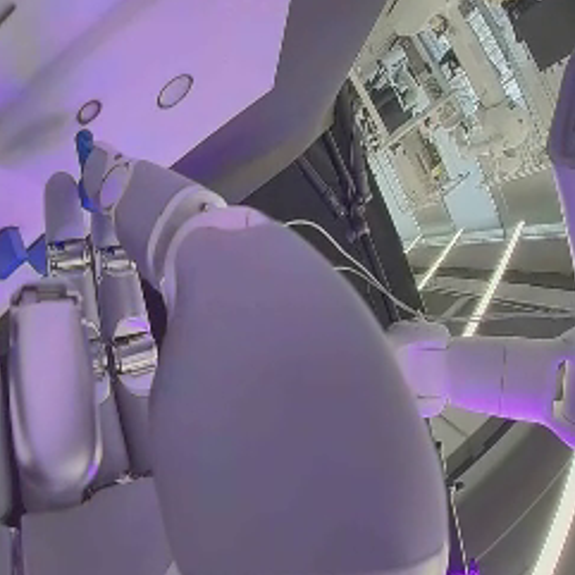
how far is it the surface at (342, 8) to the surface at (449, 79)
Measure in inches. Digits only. 136.5
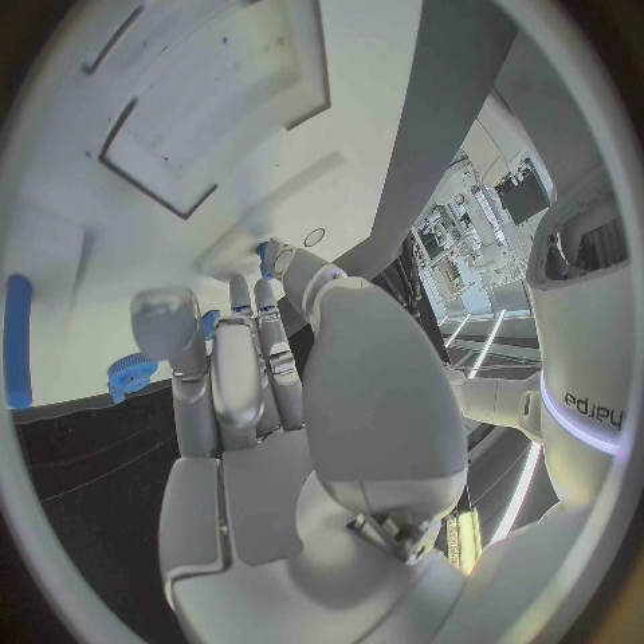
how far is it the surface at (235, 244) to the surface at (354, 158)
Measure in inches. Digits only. 3.7
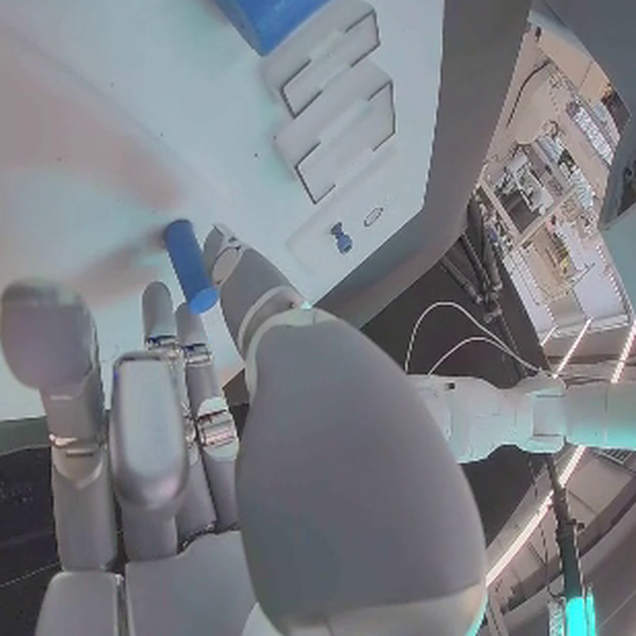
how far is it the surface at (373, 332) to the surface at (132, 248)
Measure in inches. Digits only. 26.9
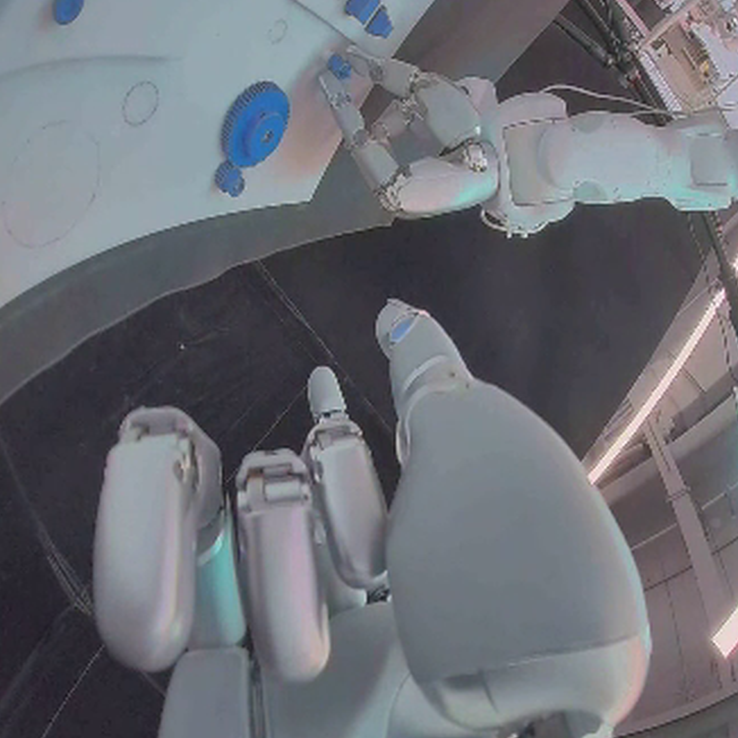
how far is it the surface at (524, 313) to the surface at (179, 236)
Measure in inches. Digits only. 35.1
